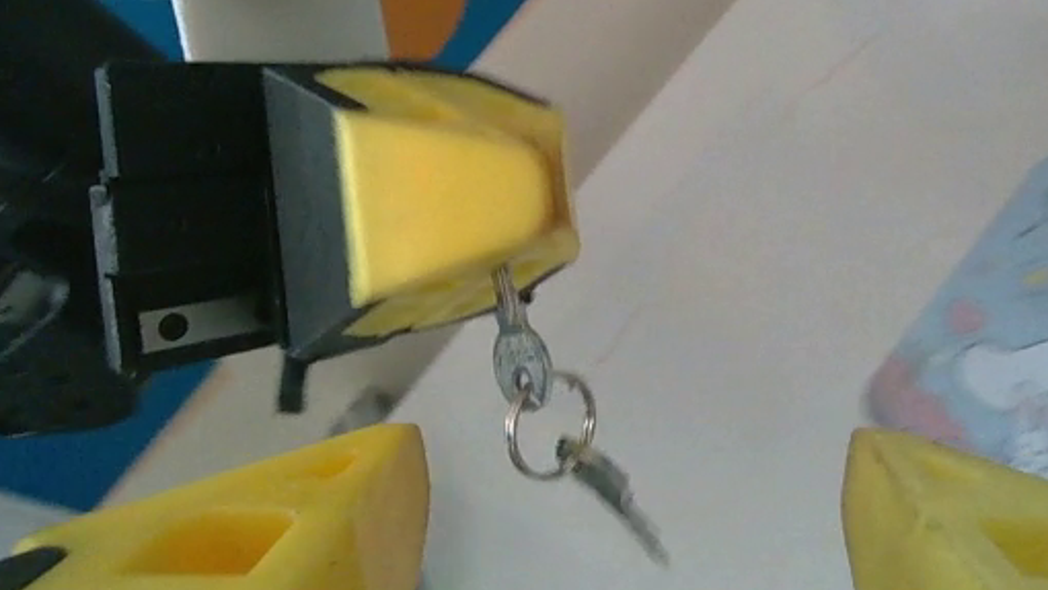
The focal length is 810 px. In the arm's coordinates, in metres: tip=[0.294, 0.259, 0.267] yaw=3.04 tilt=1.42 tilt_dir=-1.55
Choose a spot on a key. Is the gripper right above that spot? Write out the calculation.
Key: pixel (514, 309)
Going straight down, the gripper lands: below the image
Error right in the image: about -0.035 m
Error up in the image: about 0.051 m
Image right, in the arm's axes = (cos(yaw), sin(yaw)) = (cos(3.04), sin(3.04)) = (-0.995, 0.101)
Image up, in the arm's axes = (-sin(yaw), cos(yaw)) = (-0.101, -0.995)
Move = error right * image right + error up * image up = -0.035 * (-0.995, 0.101) + 0.051 * (-0.101, -0.995) = (0.030, -0.054) m
Goal = tip + move = (0.294, 0.259) + (0.030, -0.054) = (0.324, 0.205) m
Length of the move = sqrt(0.030^2 + (-0.054)^2) = 0.062 m
Lined up (within 0.02 m)? 0.062 >= 0.02, so no
